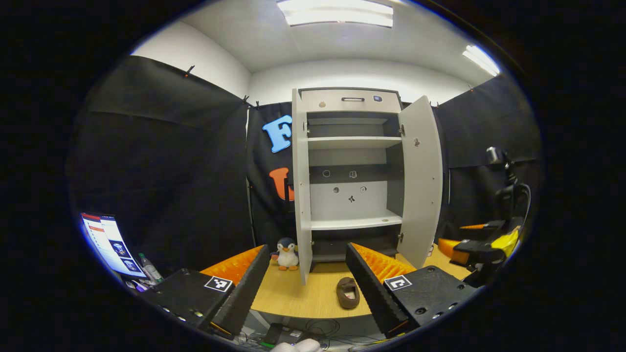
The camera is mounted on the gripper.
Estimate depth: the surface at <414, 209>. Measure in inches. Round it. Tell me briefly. 20 inches or so.
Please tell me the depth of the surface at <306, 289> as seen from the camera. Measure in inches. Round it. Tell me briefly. About 21 inches.
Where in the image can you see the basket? I can't tell, because I don't see any basket.
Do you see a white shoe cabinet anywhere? Yes
